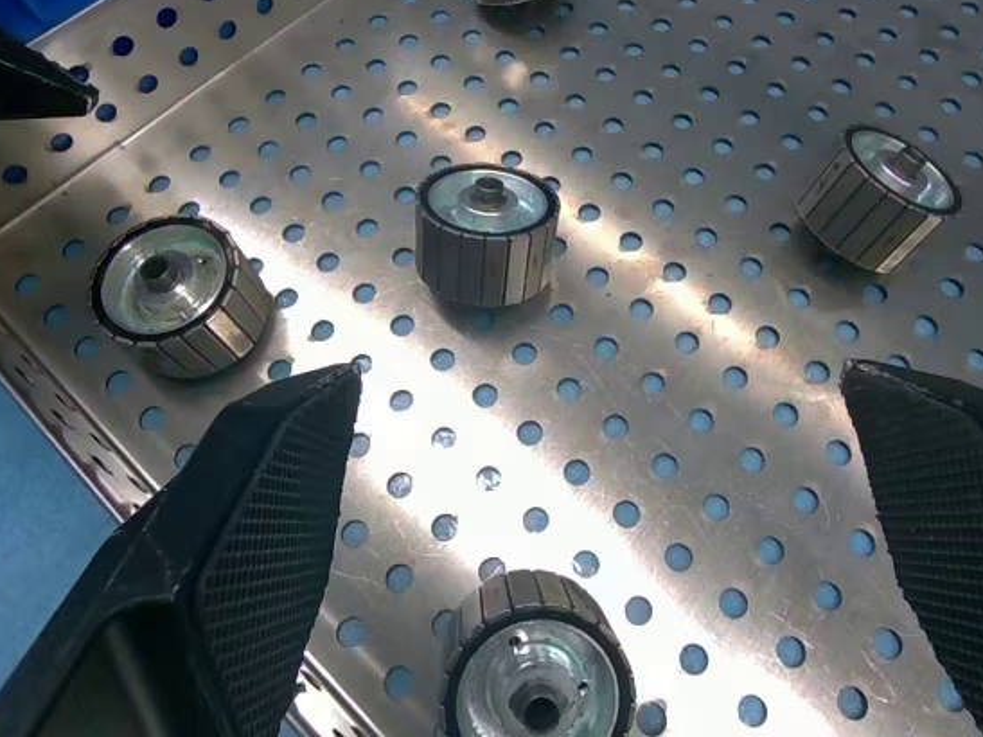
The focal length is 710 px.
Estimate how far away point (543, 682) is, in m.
0.137
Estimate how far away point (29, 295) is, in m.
0.210
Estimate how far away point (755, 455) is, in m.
0.192
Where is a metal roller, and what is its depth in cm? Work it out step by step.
Location: (879, 198)
Opposite edges: (843, 256), (917, 149)
Size in the image = sqrt((917 - 843)**2 + (256 - 149)**2) = 130 px
Real size ~ 3.7 cm
Distance = focal length * real size / size in the image = 710 * 3.7 / 130 = 20.2 cm
